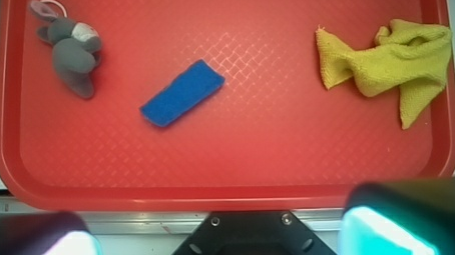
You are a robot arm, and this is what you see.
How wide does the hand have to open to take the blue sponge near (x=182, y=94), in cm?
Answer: 3.0 centimeters
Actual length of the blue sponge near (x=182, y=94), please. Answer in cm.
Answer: 7.1 centimeters
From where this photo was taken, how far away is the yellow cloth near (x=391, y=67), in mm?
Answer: 285 millimeters
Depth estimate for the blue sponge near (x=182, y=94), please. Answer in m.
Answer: 0.291 meters
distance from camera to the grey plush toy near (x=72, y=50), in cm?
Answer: 26.6 centimeters
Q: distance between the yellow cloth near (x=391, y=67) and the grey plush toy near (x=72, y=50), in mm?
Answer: 271 millimeters
